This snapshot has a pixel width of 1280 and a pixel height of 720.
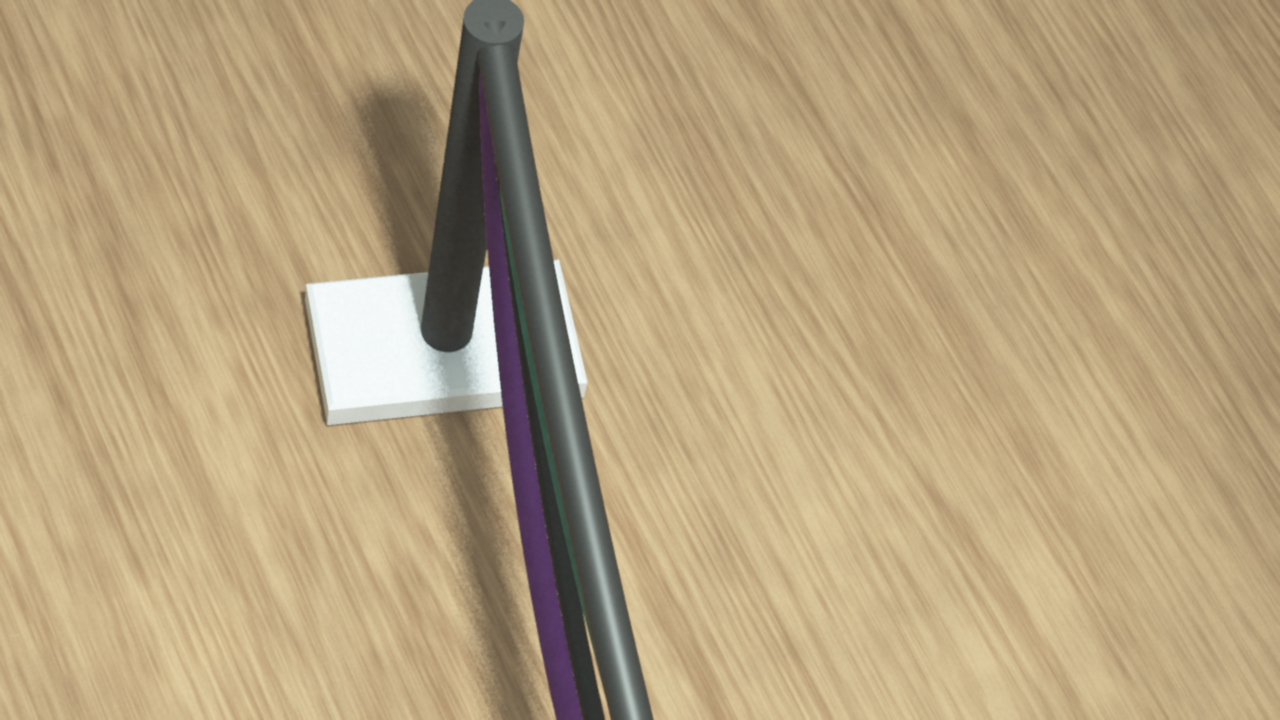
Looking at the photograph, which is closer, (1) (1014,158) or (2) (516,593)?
(2) (516,593)

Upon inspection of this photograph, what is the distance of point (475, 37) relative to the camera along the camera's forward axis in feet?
3.227

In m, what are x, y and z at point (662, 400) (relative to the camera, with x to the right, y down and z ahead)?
(0.009, 0.016, 1.160)

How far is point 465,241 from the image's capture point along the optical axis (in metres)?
1.079

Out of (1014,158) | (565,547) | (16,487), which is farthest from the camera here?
(1014,158)

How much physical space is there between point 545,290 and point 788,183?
0.954 feet

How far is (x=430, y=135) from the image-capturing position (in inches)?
47.75

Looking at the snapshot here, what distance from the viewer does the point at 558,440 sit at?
932 millimetres

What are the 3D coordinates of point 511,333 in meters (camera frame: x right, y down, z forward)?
(-0.043, -0.009, 1.016)

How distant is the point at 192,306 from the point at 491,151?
0.199 m

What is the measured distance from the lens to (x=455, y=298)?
3.641 feet

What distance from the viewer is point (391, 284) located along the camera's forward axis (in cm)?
115.4

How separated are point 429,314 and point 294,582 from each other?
0.370 ft

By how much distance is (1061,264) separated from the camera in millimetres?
1221

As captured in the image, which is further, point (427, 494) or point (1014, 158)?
point (1014, 158)

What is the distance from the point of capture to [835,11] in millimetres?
1277

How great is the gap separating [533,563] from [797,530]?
16.3cm

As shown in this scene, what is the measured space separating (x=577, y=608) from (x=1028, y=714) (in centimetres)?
22.6

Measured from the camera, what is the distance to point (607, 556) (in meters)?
0.912

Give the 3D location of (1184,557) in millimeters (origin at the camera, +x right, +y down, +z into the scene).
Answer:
(209, 76, 1154)

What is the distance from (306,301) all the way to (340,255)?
2.9 cm

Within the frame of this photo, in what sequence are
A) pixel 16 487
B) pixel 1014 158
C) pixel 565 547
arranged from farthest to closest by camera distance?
pixel 1014 158 > pixel 16 487 > pixel 565 547
